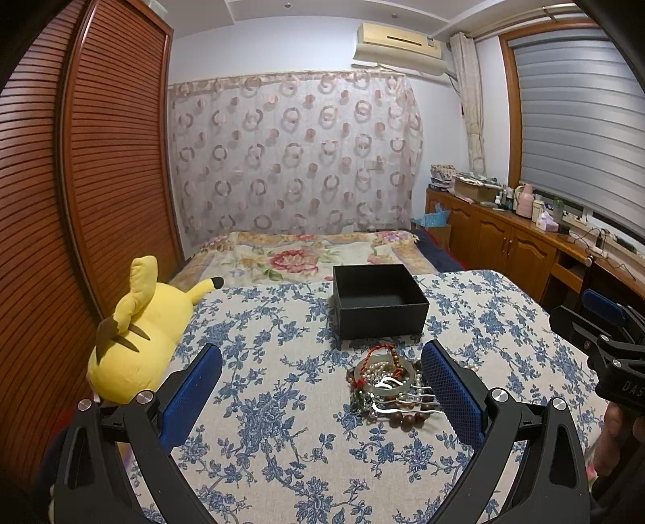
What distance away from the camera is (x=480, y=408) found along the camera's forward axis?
5.9cm

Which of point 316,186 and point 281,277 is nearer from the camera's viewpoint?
point 281,277

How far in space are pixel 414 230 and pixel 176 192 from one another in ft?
6.759

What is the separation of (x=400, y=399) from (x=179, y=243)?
1404 mm

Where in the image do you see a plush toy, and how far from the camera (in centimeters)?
(137, 334), 46.1 centimeters

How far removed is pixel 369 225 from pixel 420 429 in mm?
2232

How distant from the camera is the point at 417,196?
7.413ft

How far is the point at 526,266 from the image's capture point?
1.138 m

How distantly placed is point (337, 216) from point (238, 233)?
1059 mm

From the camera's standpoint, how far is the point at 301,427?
0.745ft

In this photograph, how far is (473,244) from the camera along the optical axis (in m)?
1.636

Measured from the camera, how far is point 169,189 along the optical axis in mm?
1110

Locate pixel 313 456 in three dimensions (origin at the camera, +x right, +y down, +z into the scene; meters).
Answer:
(-0.008, 0.178, 0.195)

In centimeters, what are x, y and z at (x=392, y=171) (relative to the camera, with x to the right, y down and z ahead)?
(65.0, -95.7, 210.1)

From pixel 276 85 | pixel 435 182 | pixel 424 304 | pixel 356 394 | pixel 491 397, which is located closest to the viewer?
pixel 491 397

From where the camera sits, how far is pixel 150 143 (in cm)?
85.4

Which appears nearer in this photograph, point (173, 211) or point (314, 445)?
point (314, 445)

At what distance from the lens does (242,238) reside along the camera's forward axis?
1.458 metres
